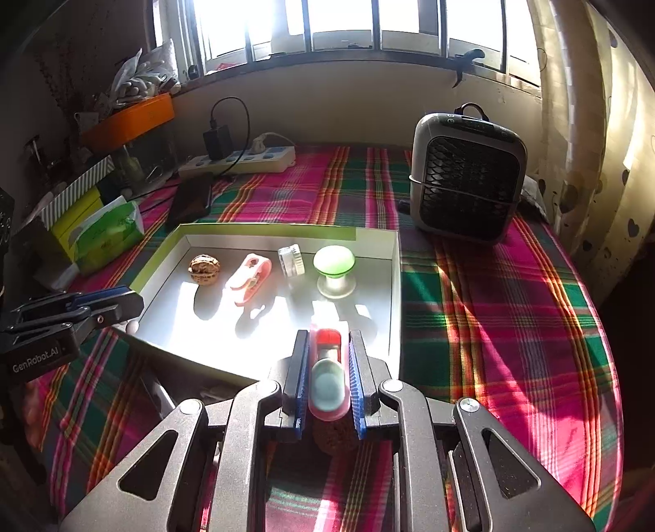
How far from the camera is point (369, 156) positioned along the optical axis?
0.441 metres

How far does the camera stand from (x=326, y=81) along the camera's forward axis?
16.10 inches

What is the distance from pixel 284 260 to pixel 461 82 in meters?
0.499

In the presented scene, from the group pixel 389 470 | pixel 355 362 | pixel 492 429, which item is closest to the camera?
pixel 492 429

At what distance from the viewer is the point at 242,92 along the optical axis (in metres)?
0.442

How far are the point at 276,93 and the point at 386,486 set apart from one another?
25.06 inches

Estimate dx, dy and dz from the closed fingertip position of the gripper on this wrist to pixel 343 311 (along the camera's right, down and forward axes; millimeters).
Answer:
(13, -7, 73)

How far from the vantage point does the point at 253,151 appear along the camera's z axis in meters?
0.426

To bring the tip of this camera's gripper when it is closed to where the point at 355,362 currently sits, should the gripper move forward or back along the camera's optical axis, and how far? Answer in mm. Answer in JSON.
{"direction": "back", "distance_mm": 36}

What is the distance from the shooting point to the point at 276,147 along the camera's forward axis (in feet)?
1.447

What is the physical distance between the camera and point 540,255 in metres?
0.231

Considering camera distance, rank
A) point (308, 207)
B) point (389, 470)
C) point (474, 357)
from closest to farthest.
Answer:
point (389, 470)
point (474, 357)
point (308, 207)

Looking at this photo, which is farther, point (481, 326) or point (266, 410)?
point (481, 326)

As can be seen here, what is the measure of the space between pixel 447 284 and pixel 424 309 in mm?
38

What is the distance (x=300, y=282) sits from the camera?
0.226 meters

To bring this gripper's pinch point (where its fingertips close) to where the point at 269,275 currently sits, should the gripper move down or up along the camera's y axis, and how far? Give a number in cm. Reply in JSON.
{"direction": "up", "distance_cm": 3.6}

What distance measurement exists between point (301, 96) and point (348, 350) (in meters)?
0.534

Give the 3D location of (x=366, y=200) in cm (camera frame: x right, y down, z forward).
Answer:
(5.4, -9.8, 32.1)

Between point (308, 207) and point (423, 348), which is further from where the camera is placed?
point (308, 207)

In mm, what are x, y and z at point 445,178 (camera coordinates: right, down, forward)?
(114, -92, 209)

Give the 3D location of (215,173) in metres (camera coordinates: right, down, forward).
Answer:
(-0.217, -0.197, 0.432)

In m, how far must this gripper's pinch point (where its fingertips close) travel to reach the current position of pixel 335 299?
0.083

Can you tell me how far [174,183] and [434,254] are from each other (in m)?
0.527

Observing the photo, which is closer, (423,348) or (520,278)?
(423,348)

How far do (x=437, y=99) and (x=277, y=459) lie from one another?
597 mm

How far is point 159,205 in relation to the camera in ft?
1.264

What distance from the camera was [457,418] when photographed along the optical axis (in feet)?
0.197
